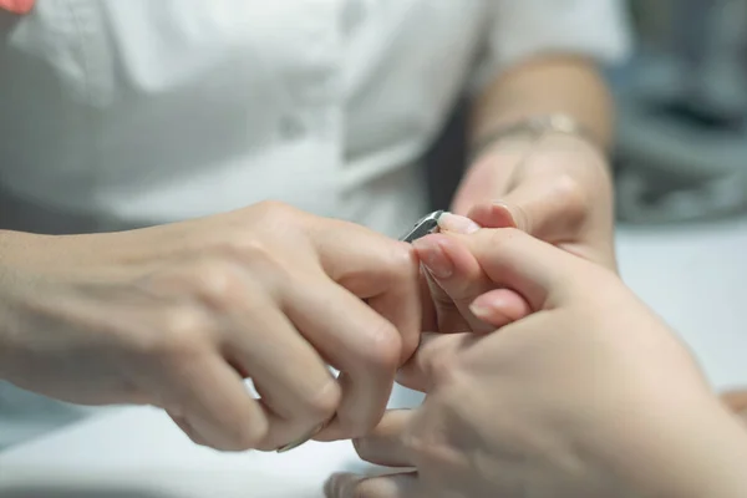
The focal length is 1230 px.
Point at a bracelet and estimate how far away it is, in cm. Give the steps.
Pixel: (535, 131)
Edge pixels: (476, 143), (583, 126)
Size in the image = sqrt((583 - 476)^2 + (143 - 126)^2) = 108 px
True size: about 5.6 cm
Distance from the camera = focal length * true size / size in the image = 1230 * 5.6 / 108 = 63.8 cm
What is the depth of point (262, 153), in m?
0.58
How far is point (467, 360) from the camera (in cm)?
44.1
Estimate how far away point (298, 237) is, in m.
0.44
